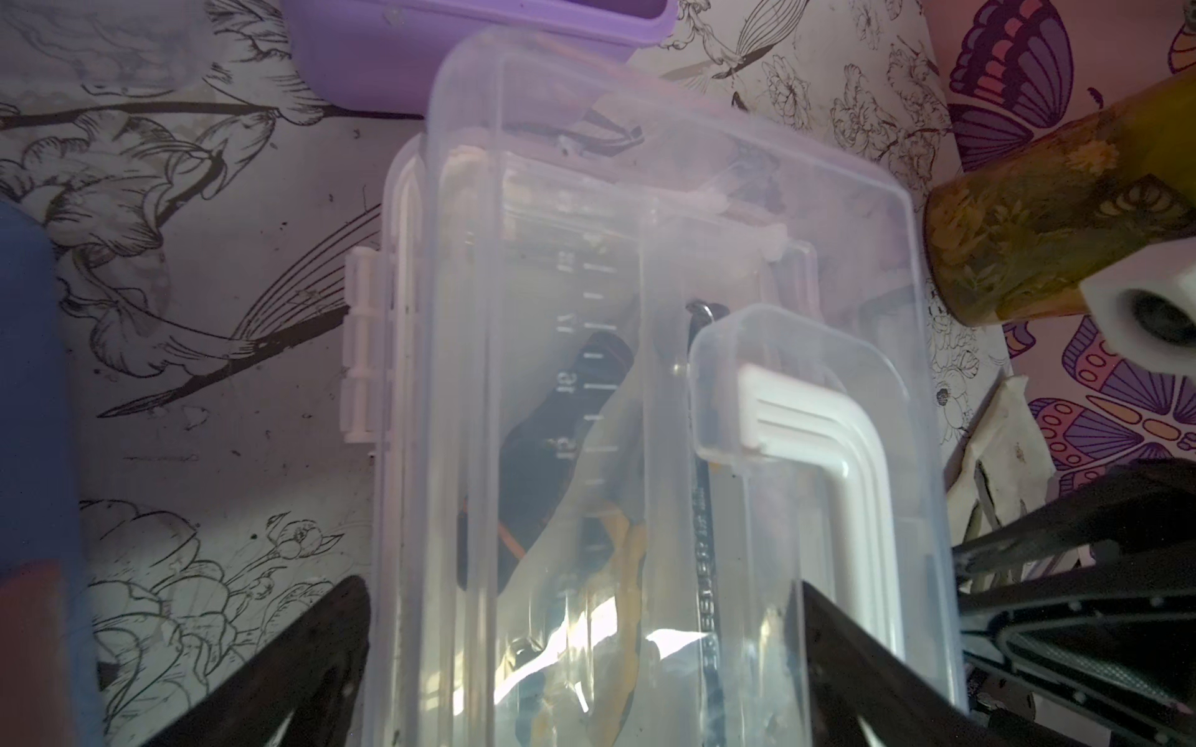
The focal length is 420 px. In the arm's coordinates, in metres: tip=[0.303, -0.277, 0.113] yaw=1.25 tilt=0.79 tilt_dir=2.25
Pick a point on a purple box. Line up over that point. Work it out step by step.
Purple box: at (367, 48)
Going straight down, the gripper lands at: (466, 525)
Error right in the image ≈ -0.053 m
Error up in the image ≈ 0.165 m
Image right, in the arm's axes = (cos(yaw), sin(yaw)) = (cos(1.25), sin(1.25)) = (0.315, 0.949)
Image up, in the arm's axes = (-sin(yaw), cos(yaw)) = (-0.949, 0.315)
Move = error right × image right + error up × image up = -0.053 × (0.315, 0.949) + 0.165 × (-0.949, 0.315) = (-0.173, 0.002) m
Goal = tip + move = (0.303, -0.277) + (-0.173, 0.002) = (0.130, -0.275) m
Distance to move = √((-0.173)² + 0.002²) = 0.173 m
Lined up before the move (within 0.02 m)? 0.173 ≥ 0.02, so no
